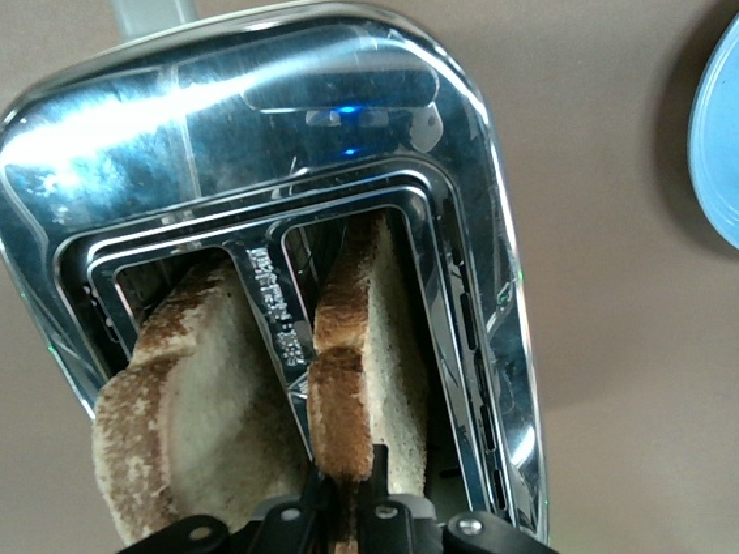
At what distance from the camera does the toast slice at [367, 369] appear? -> 145 mm
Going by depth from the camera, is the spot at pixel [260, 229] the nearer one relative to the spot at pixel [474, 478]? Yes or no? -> yes
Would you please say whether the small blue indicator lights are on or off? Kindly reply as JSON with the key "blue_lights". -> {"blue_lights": "on"}
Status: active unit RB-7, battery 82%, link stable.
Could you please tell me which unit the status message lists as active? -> The active unit is RB-7.
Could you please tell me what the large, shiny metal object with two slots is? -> It is a toaster.
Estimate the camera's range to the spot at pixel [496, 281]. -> 155 mm
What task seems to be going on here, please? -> The gripper seems to be putting bread into a toaster or taking it out.
